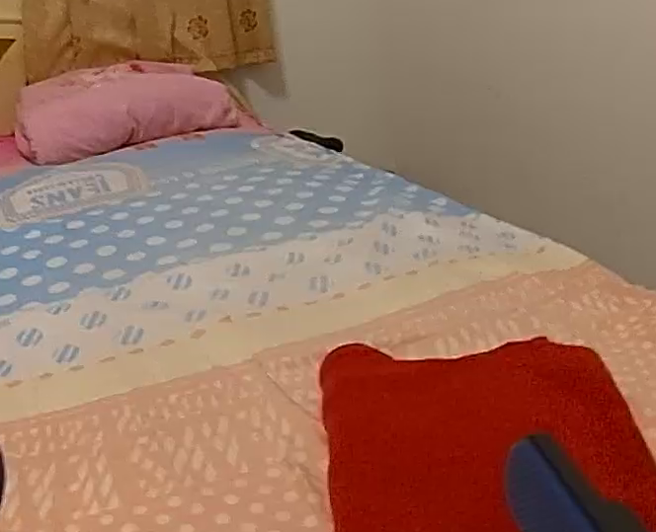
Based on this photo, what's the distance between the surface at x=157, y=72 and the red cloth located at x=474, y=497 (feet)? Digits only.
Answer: 5.2
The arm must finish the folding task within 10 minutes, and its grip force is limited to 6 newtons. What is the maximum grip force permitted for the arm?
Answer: 6 newtons
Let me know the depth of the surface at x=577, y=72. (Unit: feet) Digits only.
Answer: 4.7
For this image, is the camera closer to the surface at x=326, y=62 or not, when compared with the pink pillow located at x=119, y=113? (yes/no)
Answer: no
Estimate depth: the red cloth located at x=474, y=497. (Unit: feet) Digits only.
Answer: 1.0
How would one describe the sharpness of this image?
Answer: The image is somewhat soft, with fine details slightly blurred.
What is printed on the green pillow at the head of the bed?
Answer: The pillow at the head of the bed is pink rather than green.
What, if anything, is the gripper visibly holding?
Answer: Nothing is visibly held.
